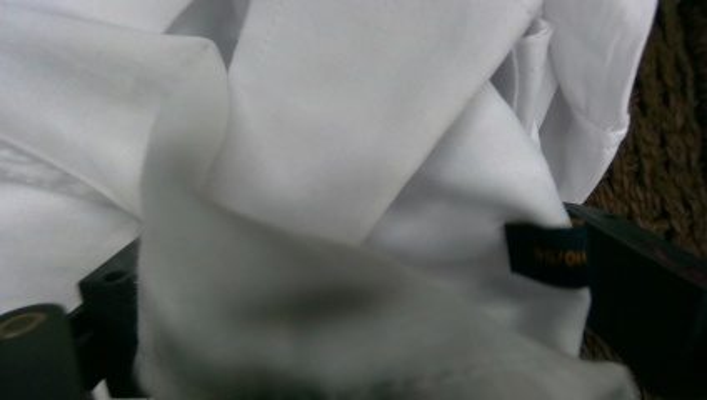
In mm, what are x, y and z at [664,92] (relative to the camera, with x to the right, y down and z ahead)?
(120, -42, 139)

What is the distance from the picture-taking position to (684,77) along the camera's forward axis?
0.455 ft

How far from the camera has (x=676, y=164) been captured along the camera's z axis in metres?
0.139

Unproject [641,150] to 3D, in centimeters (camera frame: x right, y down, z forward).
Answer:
(11.1, -1.9, 13.8)

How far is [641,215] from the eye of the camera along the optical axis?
13.8cm

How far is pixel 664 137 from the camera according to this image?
0.455 feet

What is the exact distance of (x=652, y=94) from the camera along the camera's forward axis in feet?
0.454

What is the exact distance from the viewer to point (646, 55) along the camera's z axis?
13.8 centimetres

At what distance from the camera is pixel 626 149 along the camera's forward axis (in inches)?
5.42

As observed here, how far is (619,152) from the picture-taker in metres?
0.137

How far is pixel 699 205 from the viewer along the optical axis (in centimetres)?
14.0
